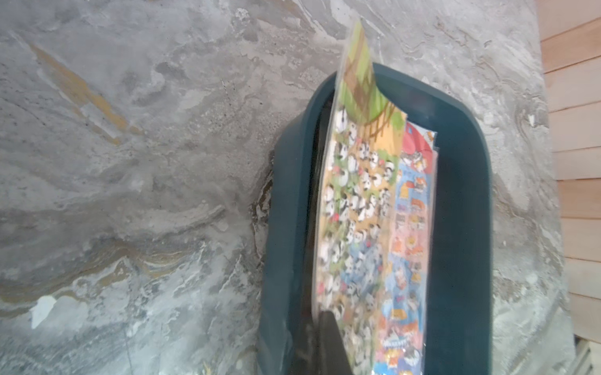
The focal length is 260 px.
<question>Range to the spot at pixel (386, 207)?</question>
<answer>16.2 centimeters</answer>
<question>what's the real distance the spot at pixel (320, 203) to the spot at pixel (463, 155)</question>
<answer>13.9 centimeters</answer>
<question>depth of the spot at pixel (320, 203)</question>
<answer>10.9 centimeters</answer>
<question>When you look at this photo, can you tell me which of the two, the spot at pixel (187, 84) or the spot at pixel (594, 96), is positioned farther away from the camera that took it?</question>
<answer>the spot at pixel (594, 96)</answer>
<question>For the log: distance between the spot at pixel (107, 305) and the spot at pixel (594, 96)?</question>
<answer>64.8 centimeters</answer>
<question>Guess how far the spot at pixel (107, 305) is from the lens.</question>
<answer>13.9 centimeters</answer>
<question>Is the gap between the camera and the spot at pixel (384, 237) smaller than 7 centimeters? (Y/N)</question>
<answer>N</answer>
